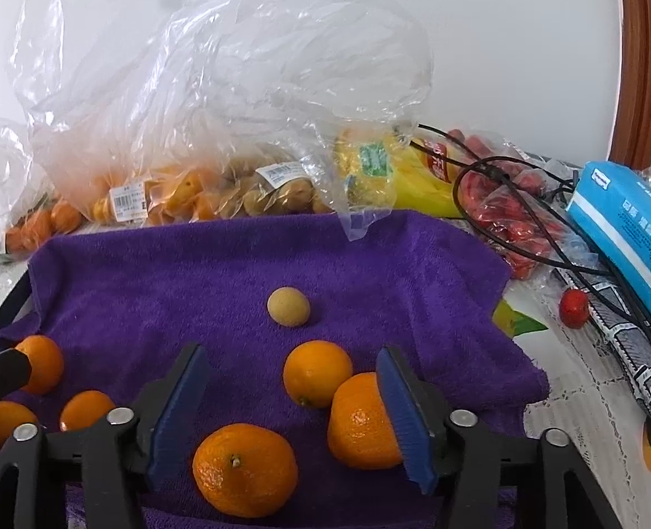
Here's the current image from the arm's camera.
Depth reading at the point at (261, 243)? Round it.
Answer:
I'd say 10 inches.
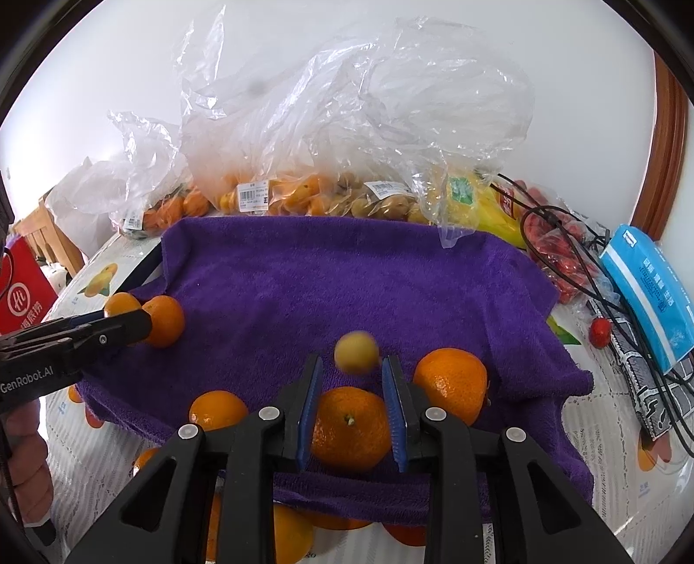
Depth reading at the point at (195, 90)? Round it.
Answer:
I'd say 5 inches.
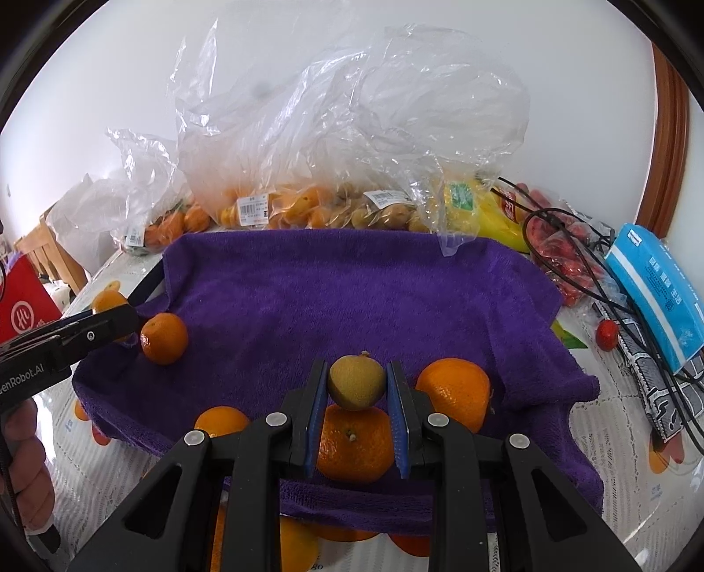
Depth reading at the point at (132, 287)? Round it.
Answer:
I'd say 10 inches.
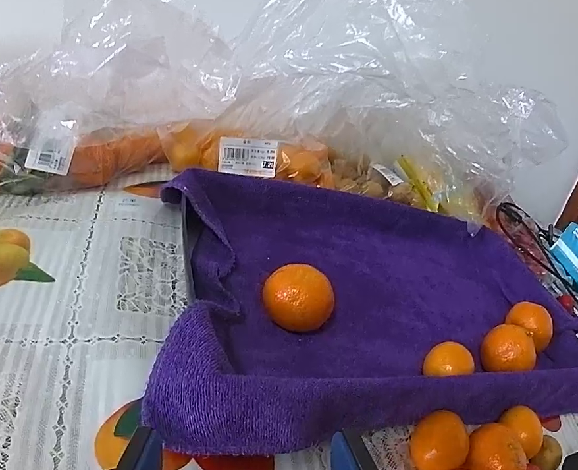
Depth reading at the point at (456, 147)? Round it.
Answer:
I'd say 14 inches.
